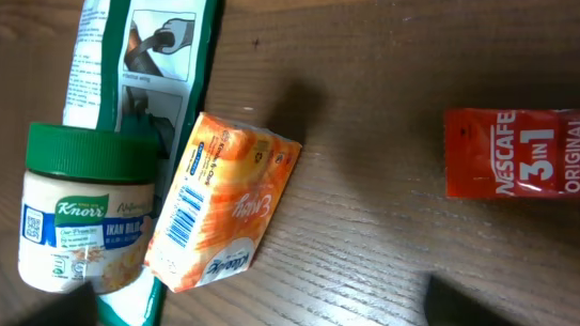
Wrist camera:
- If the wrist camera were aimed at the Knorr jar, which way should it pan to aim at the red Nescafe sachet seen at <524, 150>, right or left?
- Right.
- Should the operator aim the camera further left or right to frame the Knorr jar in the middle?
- Left.
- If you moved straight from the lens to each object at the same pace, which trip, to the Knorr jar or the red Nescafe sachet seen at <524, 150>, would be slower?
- The Knorr jar.
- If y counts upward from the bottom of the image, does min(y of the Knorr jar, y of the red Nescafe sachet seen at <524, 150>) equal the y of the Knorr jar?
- Yes.
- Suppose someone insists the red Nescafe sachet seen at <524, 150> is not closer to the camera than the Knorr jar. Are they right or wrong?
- Wrong.
